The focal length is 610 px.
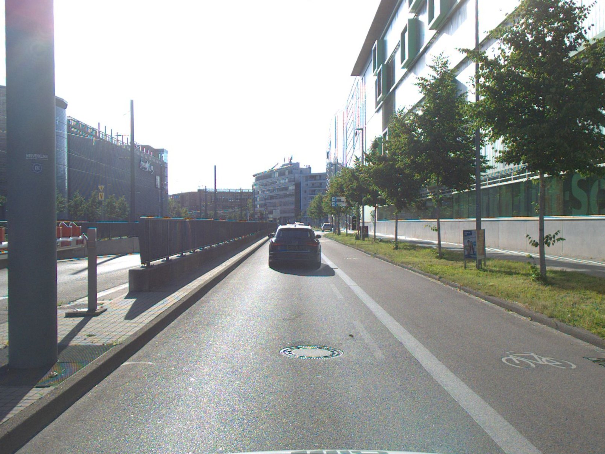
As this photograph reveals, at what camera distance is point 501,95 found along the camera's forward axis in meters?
13.8

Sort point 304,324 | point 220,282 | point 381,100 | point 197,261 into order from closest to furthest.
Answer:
1. point 304,324
2. point 220,282
3. point 197,261
4. point 381,100

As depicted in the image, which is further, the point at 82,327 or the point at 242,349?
the point at 82,327

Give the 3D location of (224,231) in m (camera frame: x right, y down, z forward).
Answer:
(-3.52, 0.20, 27.41)

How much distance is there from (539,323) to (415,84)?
16.0 m

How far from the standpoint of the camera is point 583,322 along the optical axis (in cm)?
896

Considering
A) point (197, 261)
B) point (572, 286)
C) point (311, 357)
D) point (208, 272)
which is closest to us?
point (311, 357)

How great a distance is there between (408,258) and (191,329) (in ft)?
50.5

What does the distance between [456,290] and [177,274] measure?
6.78 meters

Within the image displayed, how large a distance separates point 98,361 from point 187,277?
30.2 ft

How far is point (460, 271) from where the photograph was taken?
677 inches

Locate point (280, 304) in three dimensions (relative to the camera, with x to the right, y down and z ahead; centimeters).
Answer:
(-42, 139, 1148)

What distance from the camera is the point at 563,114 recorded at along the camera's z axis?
42.6 ft

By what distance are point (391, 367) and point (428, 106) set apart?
1890 cm

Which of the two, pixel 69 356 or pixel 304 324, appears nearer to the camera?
pixel 69 356

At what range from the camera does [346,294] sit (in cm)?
1309

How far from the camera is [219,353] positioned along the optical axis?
23.9 ft

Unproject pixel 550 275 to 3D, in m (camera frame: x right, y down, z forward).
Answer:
(6.22, 1.15, 15.24)

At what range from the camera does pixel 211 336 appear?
27.2 ft

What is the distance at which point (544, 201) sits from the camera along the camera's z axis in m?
14.3

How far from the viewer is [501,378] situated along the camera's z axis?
20.1 feet

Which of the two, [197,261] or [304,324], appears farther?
[197,261]

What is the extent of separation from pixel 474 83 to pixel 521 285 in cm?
452
